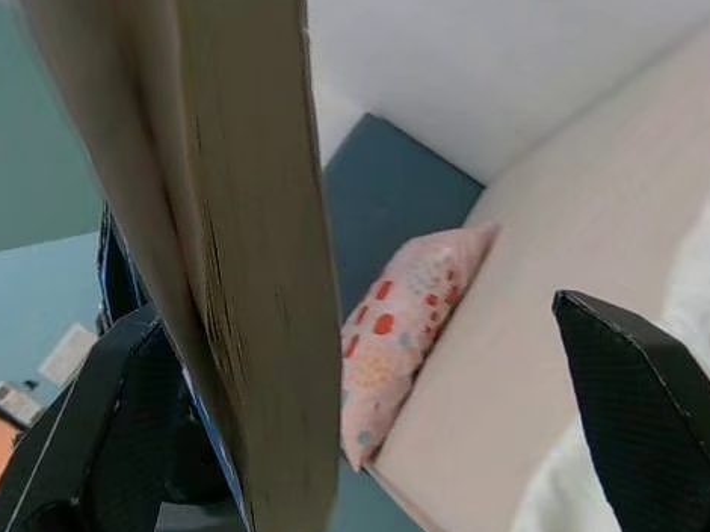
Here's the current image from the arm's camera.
The distance between the lens and pixel (259,467) is 10.2 cm.
The photo places pixel (426,265) at a depth of 99.1 cm.
Seen from the camera, pixel (3,479) lies at a depth of 6.8 cm.
Of pixel (141,531) and pixel (641,3), the one sitting further away is pixel (641,3).
